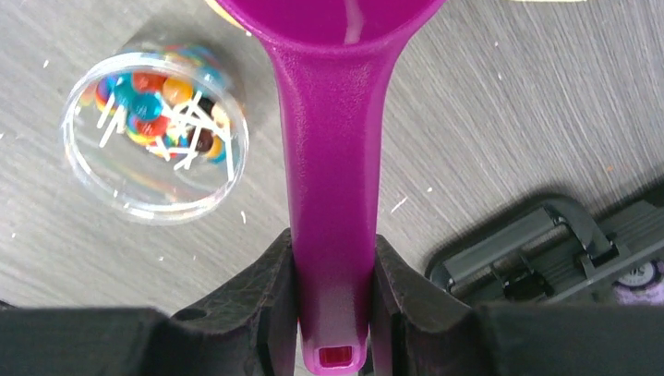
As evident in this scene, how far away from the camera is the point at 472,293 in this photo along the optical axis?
0.325 metres

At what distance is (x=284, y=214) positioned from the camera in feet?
0.954

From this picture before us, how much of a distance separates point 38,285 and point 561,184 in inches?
15.89

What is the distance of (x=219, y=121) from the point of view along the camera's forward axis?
212 millimetres

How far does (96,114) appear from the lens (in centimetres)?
23.7

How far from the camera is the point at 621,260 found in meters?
0.291

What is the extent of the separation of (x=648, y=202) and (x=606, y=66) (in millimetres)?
126

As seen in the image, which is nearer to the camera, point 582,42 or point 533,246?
point 582,42

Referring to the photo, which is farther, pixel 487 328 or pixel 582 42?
pixel 582 42

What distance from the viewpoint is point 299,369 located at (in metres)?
0.389

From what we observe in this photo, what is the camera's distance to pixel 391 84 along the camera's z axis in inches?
9.90

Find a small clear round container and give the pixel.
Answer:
[154,137]

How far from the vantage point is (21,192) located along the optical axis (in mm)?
256

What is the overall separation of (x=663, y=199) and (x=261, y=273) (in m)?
0.348

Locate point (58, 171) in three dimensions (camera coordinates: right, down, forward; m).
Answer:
(-0.170, -0.010, 0.252)

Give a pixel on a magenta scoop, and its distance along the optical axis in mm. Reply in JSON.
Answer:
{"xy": [335, 151], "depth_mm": 90}

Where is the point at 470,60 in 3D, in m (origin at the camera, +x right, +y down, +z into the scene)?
(0.088, -0.080, 0.250)

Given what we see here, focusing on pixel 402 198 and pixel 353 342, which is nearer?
pixel 353 342

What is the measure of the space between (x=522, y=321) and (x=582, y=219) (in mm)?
313
